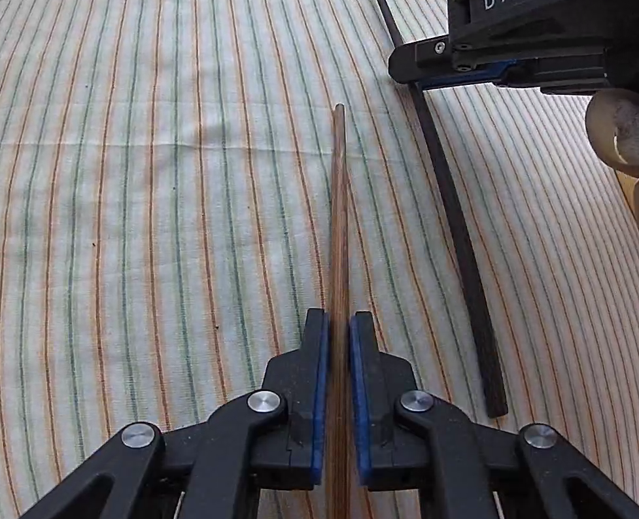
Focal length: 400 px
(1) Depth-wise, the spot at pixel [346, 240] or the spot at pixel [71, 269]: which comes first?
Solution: the spot at pixel [71, 269]
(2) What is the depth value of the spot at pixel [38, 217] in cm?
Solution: about 11.3cm
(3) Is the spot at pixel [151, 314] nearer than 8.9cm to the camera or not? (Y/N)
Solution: N
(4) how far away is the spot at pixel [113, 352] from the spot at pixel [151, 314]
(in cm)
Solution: about 1.7cm
